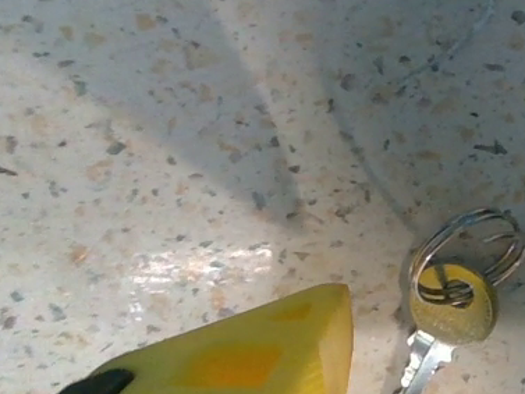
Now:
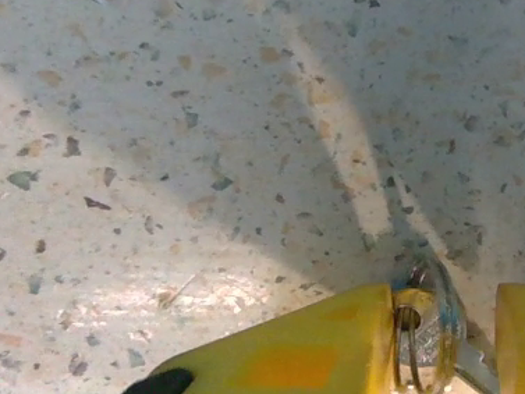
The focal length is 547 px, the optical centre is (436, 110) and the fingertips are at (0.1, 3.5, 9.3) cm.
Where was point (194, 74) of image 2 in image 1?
[76, 44]
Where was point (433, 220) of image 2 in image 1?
[320, 179]
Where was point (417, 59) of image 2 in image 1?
[287, 19]
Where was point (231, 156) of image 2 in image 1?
[122, 122]
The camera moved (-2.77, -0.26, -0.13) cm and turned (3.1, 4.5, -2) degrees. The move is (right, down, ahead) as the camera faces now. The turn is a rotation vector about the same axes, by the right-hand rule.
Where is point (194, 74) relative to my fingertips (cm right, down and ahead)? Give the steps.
In image 1: (76, 44)
Lens distortion: small
With the camera's turn undone = (76, 44) rotated by (-3.1, -4.5, 2) degrees = (16, 57)
Shift in x = 16 - 194 = -178 px
Pixels from centre = 16 - 436 = -420 px
Depth = (focal length * move right - pixels from centre * move ahead) / shift = (547 * (-2.77) - (-420) * (-0.13)) / (-178) = (-1515.19 - 54.6) / (-178) = -1569.79 / (-178) = 8.8 cm
Right of the camera = (x - centre x) * depth / focal length = (194 - 436) * 8.8 / 547 = -3.9 cm
Down from the camera = (y - centre y) * depth / focal length = (74 - 110) * 8.8 / 547 = -0.6 cm
From the fingertips = (right, down, depth) - fingertips = (-3.9, -0.6, 8.8) - (0.1, 3.5, 9.3) = (-4.0, -4.1, -0.5) cm
Would closing now pinch that exact spot? no
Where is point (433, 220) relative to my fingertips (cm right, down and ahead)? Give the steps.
In image 1: (320, 179)
Lens distortion: small
With the camera's turn undone = (320, 179) rotated by (-3.1, -4.5, 2) degrees = (270, 206)
Shift in x = 270 - 433 = -163 px
Pixels from centre = 270 - 436 = -166 px
Depth = (focal length * move right - pixels from centre * move ahead) / shift = (547 * (-2.77) - (-166) * (-0.13)) / (-163) = (-1515.19 - 21.58) / (-163) = -1536.77 / (-163) = 9.4 cm
Right of the camera = (x - centre x) * depth / focal length = (433 - 436) * 9.4 / 547 = -0.1 cm
Down from the camera = (y - centre y) * depth / focal length = (220 - 110) * 9.4 / 547 = 1.9 cm
From the fingertips = (right, down, depth) - fingertips = (-0.1, 1.9, 9.4) - (0.1, 3.5, 9.3) = (-0.2, -1.6, 0.1) cm
Would closing now pinch that exact spot? maybe
